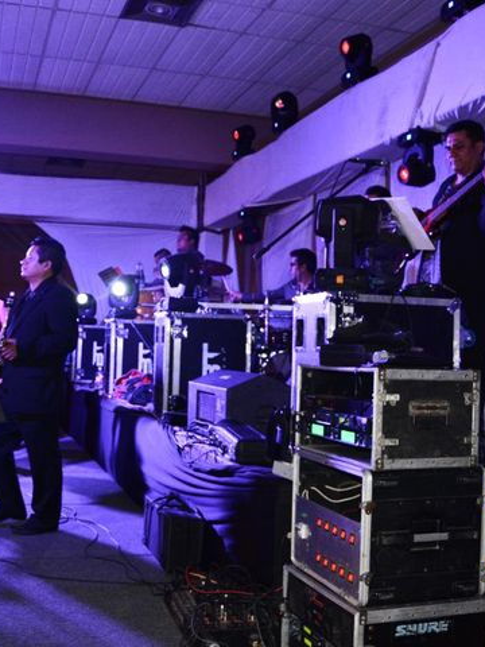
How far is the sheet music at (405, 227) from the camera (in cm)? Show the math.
Edge pixels: (387, 197), (432, 250)
Actual size ≈ 27.8 cm
Size in pixels = √((432 − 387)² + (250 − 197)²) = 70 px
Focal length ≈ 680 px
Distance from the camera = focal length × actual size / size in pixels = 680 × 27.8 / 70 = 270.1 cm
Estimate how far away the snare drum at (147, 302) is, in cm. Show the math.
Edge pixels: (149, 285), (149, 318)
Actual size ≈ 35.9 cm
Size in pixels = 318 − 285 = 33 px
Distance from the camera = focal length × actual size / size in pixels = 680 × 35.9 / 33 = 739.8 cm
